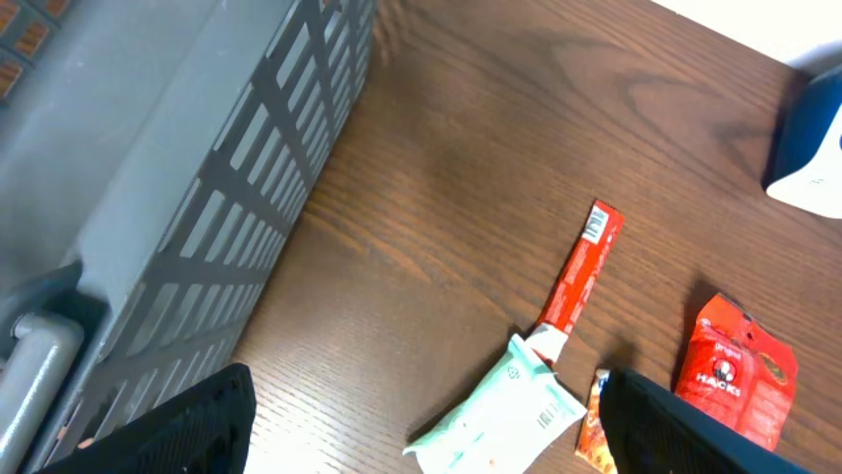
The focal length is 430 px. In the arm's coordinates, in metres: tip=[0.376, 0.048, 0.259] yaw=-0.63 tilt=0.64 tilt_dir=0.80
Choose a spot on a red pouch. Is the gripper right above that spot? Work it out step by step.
Red pouch: at (741, 368)
Where the gripper would land: (386, 332)
Gap right in the image ≈ 0.281 m
Gap up in the image ≈ -0.024 m
Image right, in the arm's axes = (cos(yaw), sin(yaw)) = (cos(-0.63), sin(-0.63)) = (0.808, -0.589)
Image up, in the arm's axes = (-sin(yaw), cos(yaw)) = (0.589, 0.808)
Move = gap right × image right + gap up × image up = 0.281 × (0.808, -0.589) + (-0.024) × (0.589, 0.808) = (0.213, -0.185) m
Target = tip + move = (0.376, 0.048) + (0.213, -0.185) = (0.589, -0.137) m
Length of the move = √(0.213² + (-0.185)²) = 0.282 m
Lined up (within 0.02 m)? 0.282 ≥ 0.02, so no
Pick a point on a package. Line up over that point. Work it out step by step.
Package: at (592, 447)
Where the gripper would land: (386, 332)
Gap right in the image ≈ 0.168 m
Gap up in the image ≈ -0.089 m
Image right, in the arm's axes = (cos(yaw), sin(yaw)) = (cos(-0.63), sin(-0.63)) = (0.808, -0.589)
Image up, in the arm's axes = (-sin(yaw), cos(yaw)) = (0.589, 0.808)
Move = gap right × image right + gap up × image up = 0.168 × (0.808, -0.589) + (-0.089) × (0.589, 0.808) = (0.083, -0.171) m
Target = tip + move = (0.376, 0.048) + (0.083, -0.171) = (0.459, -0.123) m
Length of the move = √(0.083² + (-0.171)²) = 0.190 m
Lined up before moving (within 0.02 m)? 0.190 ≥ 0.02, so no
